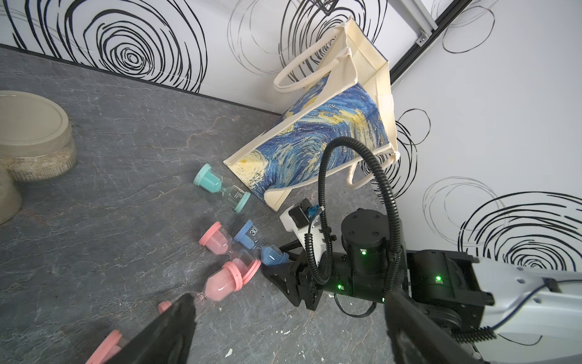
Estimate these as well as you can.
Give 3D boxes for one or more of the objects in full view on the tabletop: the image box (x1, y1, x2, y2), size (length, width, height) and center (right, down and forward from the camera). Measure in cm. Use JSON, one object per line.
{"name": "clear plastic jar", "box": [233, 220, 261, 249], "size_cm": [6.7, 3.9, 4.2], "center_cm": [-7.4, 9.4, 37.1]}

